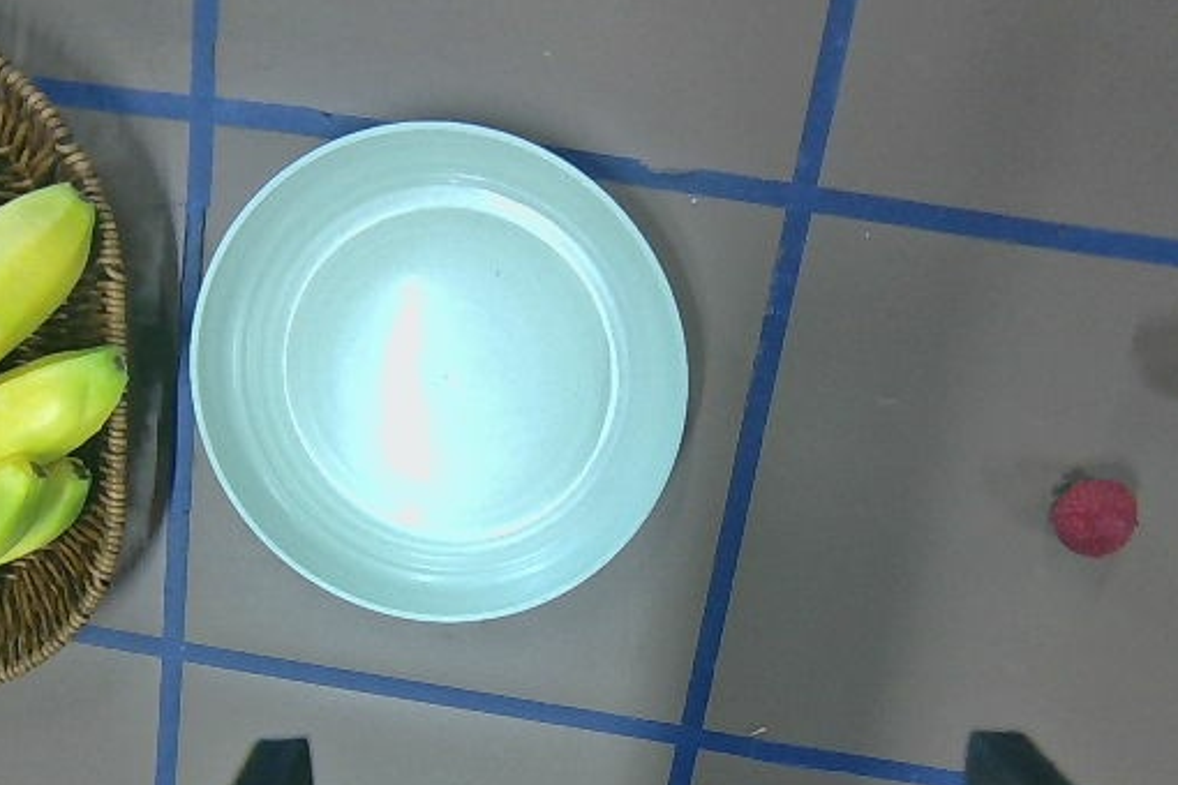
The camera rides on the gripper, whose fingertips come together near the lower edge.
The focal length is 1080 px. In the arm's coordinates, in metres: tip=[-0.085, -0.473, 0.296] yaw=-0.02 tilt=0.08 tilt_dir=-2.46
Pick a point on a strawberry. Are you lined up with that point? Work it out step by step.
Strawberry: at (1091, 511)
Spot straight below the gripper: (643, 414)
Error right in the image ≈ 0.174 m
Error up in the image ≈ -0.039 m
Image right, in the arm's axes = (cos(yaw), sin(yaw)) = (cos(-0.02), sin(-0.02)) = (1.000, -0.020)
Image up, in the arm's axes = (-sin(yaw), cos(yaw)) = (0.020, 1.000)
Move = error right × image right + error up × image up = 0.174 × (1.000, -0.020) + (-0.039) × (0.020, 1.000) = (0.173, -0.042) m
New position = tip + move = (-0.085, -0.473) + (0.173, -0.042) = (0.088, -0.515) m
Distance to move = √(0.173² + (-0.042)²) = 0.178 m
Lined up (within 0.02 m)? 0.178 ≥ 0.02, so no
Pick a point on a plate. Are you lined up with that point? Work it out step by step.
Plate: at (440, 370)
Spot straight below the gripper: (643, 414)
Error right in the image ≈ -0.082 m
Error up in the image ≈ 0.016 m
Image right, in the arm's axes = (cos(yaw), sin(yaw)) = (cos(-0.02), sin(-0.02)) = (1.000, -0.020)
Image up, in the arm's axes = (-sin(yaw), cos(yaw)) = (0.020, 1.000)
Move = error right × image right + error up × image up = -0.082 × (1.000, -0.020) + 0.016 × (0.020, 1.000) = (-0.082, 0.018) m
New position = tip + move = (-0.085, -0.473) + (-0.082, 0.018) = (-0.167, -0.455) m
Distance to move = √((-0.082)² + 0.018²) = 0.084 m
Lined up (within 0.02 m)? 0.084 ≥ 0.02, so no
